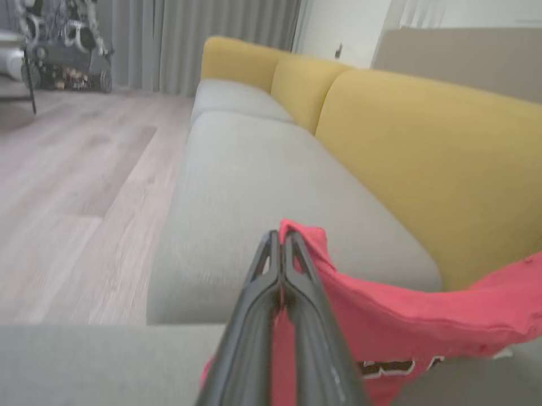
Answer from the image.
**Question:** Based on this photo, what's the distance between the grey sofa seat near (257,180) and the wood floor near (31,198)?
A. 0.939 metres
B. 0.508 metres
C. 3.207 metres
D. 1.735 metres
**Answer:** A

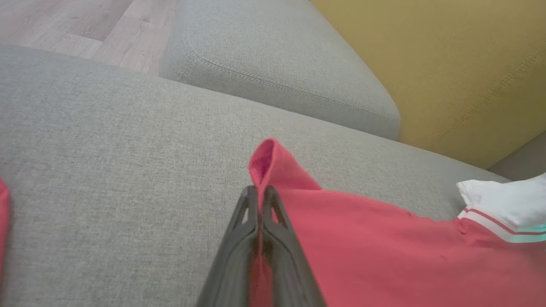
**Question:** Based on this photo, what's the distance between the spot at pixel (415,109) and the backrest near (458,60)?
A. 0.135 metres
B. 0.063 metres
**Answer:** A

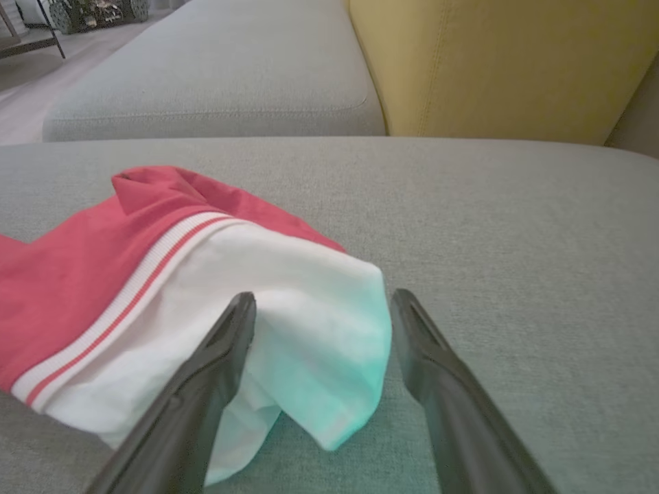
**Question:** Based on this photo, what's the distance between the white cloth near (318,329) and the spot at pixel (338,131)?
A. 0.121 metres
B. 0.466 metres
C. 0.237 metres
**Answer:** B

